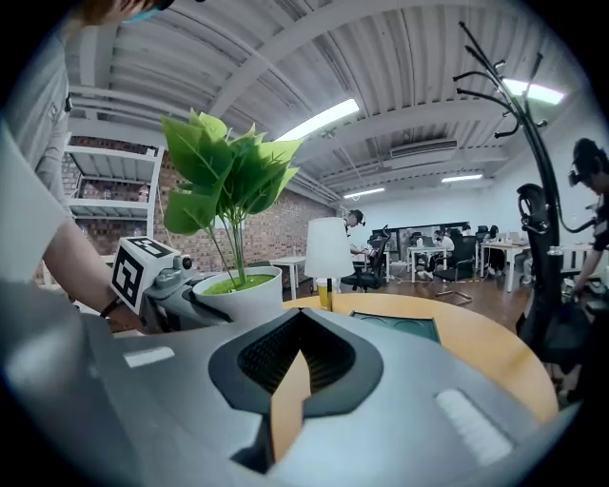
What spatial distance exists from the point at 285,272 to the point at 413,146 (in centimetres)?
376.5

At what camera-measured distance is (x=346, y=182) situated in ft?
12.74

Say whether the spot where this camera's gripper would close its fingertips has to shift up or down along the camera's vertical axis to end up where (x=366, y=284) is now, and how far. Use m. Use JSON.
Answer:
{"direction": "down", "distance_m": 0.528}

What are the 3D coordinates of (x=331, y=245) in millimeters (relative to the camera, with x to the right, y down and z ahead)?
(94, 13, 401)

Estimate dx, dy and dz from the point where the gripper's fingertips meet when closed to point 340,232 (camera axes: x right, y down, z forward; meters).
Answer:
(0.128, -0.078, 0.302)

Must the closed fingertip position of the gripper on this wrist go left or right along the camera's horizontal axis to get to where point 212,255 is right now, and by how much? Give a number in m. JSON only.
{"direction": "left", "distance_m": 1.271}

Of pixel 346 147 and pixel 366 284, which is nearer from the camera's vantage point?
pixel 366 284

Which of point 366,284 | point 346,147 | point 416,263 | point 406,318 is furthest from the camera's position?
point 416,263

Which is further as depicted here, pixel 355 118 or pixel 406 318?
pixel 355 118

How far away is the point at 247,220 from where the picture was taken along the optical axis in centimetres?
254.2

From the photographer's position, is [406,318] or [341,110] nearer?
[406,318]

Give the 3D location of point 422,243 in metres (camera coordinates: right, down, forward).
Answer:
(3.084, 0.065, 2.944)

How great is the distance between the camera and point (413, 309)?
492 mm

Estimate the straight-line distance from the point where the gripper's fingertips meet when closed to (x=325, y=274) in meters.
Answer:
0.30

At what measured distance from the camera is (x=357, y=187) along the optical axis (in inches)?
201.19

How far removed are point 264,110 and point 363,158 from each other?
251.1 centimetres

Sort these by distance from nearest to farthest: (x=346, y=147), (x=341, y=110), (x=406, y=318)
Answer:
(x=406, y=318) → (x=341, y=110) → (x=346, y=147)

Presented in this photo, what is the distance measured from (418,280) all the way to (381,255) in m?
2.22

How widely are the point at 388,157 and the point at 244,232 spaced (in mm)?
3592

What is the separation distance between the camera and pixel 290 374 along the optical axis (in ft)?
0.91

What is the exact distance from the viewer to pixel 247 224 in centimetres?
253.5

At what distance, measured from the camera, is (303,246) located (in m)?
3.82

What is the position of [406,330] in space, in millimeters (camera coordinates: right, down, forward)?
(277, 228, 285)

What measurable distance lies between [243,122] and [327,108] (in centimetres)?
144.6

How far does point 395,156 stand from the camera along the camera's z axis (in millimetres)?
2420

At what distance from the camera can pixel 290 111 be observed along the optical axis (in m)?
1.77

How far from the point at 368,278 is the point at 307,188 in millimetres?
3168
